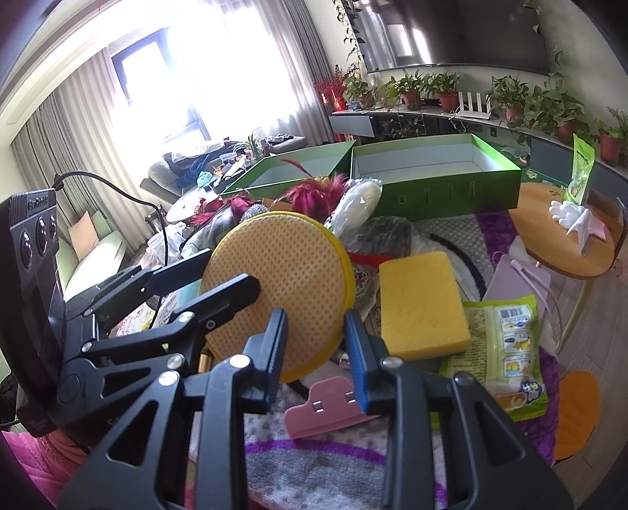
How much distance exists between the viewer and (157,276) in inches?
5.36

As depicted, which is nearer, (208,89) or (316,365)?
(316,365)

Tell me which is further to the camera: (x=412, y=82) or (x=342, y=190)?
(x=412, y=82)

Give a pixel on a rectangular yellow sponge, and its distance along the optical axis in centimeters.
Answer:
(422, 306), 17.6 centimeters

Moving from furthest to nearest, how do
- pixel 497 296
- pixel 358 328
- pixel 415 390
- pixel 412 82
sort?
pixel 412 82, pixel 497 296, pixel 358 328, pixel 415 390

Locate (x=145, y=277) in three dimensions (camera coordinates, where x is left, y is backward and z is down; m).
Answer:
(0.117, -0.134, 0.015)

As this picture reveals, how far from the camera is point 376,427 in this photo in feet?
0.51

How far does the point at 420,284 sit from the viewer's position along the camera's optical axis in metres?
0.19

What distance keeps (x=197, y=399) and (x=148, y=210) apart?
2.86m

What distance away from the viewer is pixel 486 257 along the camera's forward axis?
0.24 metres

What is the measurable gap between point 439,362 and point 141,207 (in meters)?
2.90

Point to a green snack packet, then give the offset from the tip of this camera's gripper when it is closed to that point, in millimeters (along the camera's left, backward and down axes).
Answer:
[506, 345], offset (-150, -7, 35)

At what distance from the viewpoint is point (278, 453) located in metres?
0.16

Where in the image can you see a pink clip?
[326,408]

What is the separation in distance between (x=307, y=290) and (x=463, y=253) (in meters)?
0.23

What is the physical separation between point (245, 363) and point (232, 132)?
2.79m

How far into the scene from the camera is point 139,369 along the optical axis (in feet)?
0.22

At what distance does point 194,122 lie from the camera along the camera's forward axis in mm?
2082

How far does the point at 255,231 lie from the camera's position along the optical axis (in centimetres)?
15.3

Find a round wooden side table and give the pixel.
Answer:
(565, 243)

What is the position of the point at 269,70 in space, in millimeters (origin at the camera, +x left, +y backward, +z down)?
(524, -2088, -2093)
